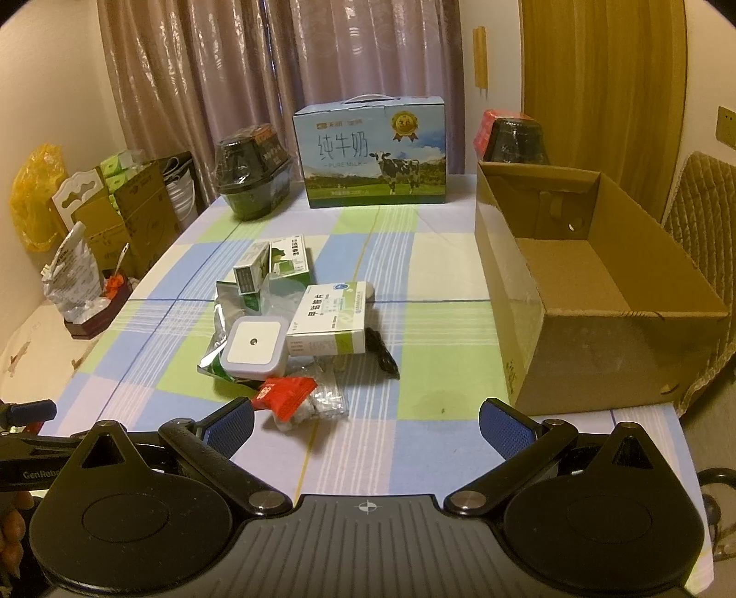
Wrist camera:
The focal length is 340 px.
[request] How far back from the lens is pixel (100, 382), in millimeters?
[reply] approx. 380 millimeters
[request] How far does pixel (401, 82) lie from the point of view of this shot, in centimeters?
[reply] approx. 125.7 centimeters
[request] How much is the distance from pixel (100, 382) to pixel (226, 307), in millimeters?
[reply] approx. 234 millimeters
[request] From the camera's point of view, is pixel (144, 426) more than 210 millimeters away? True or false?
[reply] true
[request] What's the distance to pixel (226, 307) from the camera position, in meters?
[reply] approx. 0.402 meters
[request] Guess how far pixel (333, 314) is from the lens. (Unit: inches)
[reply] approx. 13.3 inches
